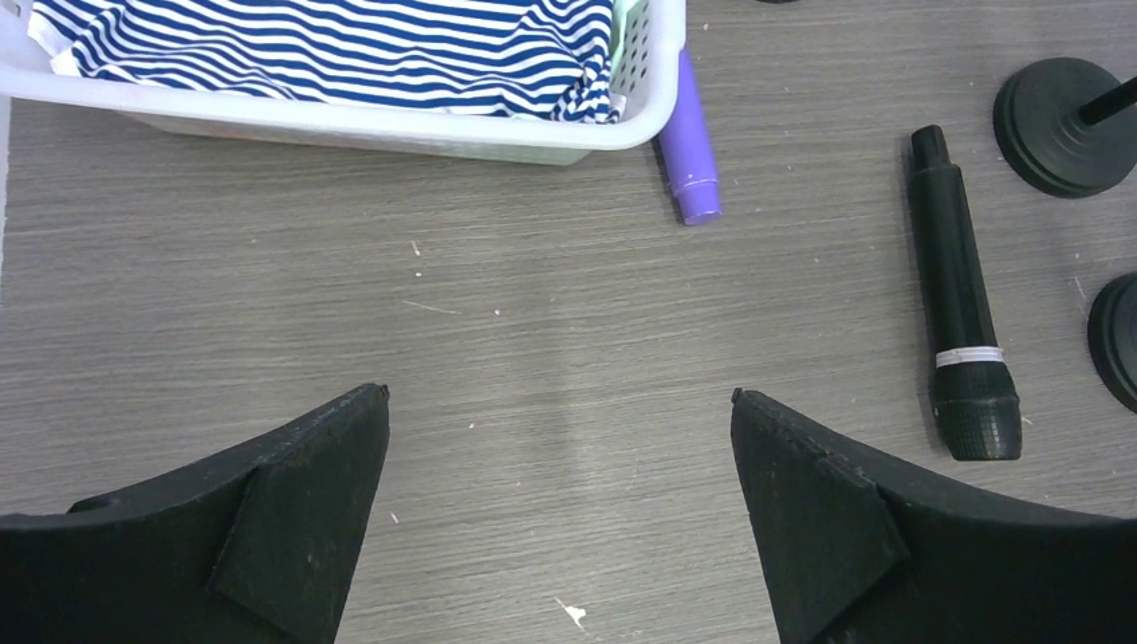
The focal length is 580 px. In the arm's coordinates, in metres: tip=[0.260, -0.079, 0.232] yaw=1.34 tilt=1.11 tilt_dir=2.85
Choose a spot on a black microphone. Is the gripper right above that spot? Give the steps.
Black microphone: pixel (972, 385)
Going straight down, the gripper lands at: (520, 436)
Gap right in the image: about 0.280 m
Gap up in the image: about 0.030 m
Image right, in the arm's axes = (cos(yaw), sin(yaw)) = (cos(1.34), sin(1.34)) = (0.229, 0.973)
Image up, in the arm's axes = (-sin(yaw), cos(yaw)) = (-0.973, 0.229)
Move = gap right * image right + gap up * image up = 0.280 * (0.229, 0.973) + 0.030 * (-0.973, 0.229) = (0.035, 0.279) m
New position = tip + move = (0.260, -0.079) + (0.035, 0.279) = (0.295, 0.200) m
Length of the move = sqrt(0.035^2 + 0.279^2) = 0.281 m
Lined up (within 0.02 m)? 0.281 >= 0.02, so no
